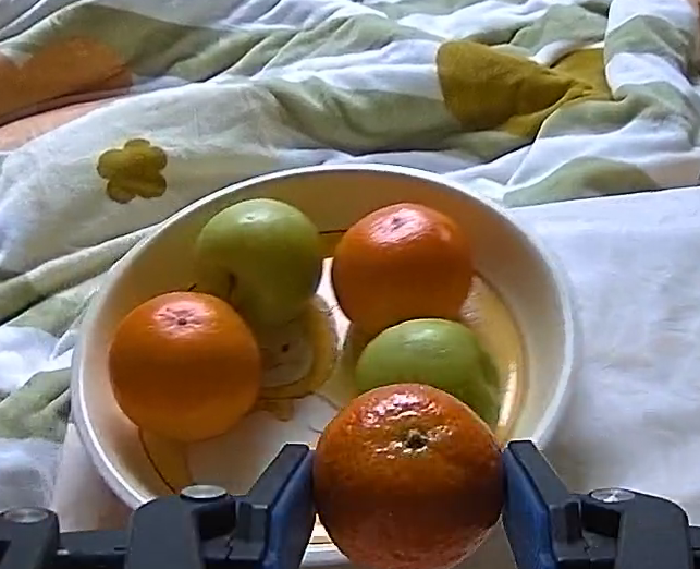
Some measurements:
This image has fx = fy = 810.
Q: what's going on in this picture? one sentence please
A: a gripper has an orange citrus fruit between its jaws, with two more orange fruits and two green ones in a cream dish on patterned bedding.
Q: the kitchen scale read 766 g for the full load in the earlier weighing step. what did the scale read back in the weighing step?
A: the scale read 766 g.
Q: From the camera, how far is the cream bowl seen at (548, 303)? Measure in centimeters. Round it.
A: It's roughly 30 centimetres from the lens.
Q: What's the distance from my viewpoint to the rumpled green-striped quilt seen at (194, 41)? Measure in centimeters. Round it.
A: About 85 centimetres from the camera.
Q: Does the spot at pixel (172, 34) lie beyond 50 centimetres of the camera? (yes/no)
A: yes
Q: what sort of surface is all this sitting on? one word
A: bedding
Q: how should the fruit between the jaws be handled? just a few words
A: grip gently, don't squash it
